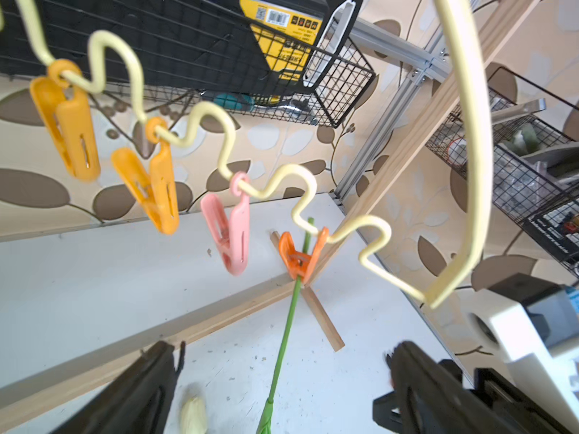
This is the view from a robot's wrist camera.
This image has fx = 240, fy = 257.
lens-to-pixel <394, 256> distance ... 75.4 centimetres.
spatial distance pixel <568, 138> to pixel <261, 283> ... 61.2 centimetres.
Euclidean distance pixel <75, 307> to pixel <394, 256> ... 76.0 centimetres.
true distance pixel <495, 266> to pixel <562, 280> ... 10.3 centimetres.
